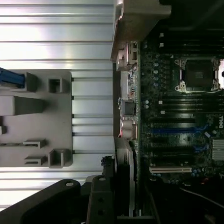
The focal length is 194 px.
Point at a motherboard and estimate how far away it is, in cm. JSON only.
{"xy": [191, 86], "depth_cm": 40.5}
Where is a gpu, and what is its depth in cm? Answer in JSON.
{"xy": [124, 185], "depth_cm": 12.2}
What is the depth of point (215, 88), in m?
0.40
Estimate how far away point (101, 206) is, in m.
0.08
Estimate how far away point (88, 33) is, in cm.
41.8
